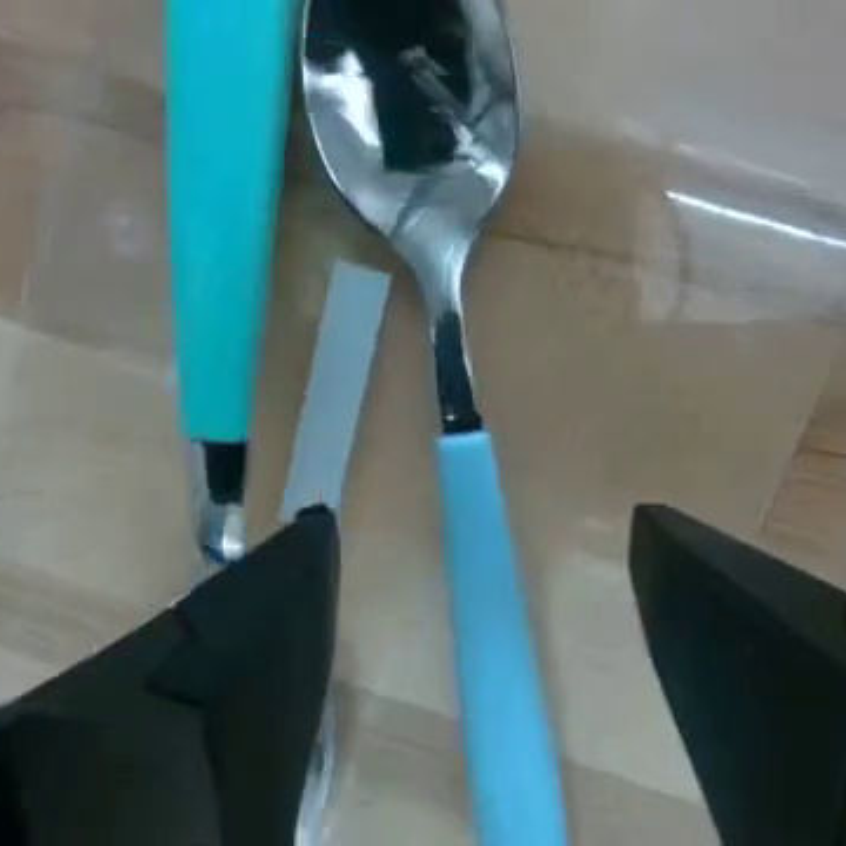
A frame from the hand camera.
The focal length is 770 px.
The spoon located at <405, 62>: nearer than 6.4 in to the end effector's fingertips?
Yes.
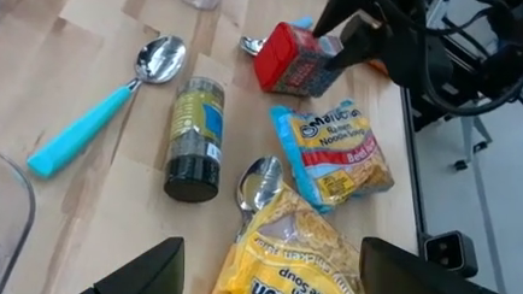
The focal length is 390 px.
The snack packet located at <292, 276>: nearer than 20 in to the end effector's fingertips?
Yes.
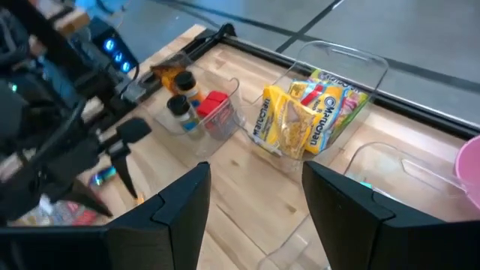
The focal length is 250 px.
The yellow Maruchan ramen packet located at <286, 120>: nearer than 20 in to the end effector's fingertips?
Yes.
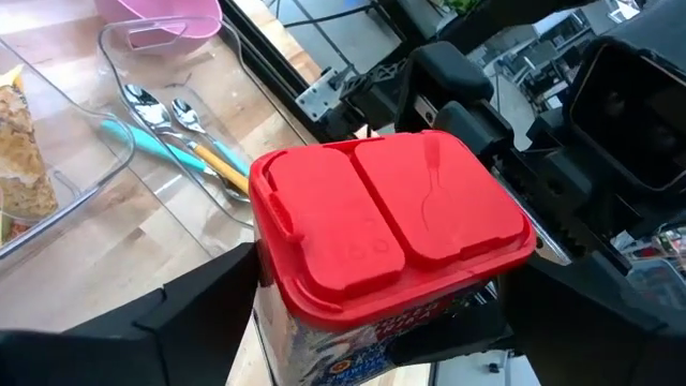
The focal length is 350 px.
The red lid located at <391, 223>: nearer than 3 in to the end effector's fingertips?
Yes.
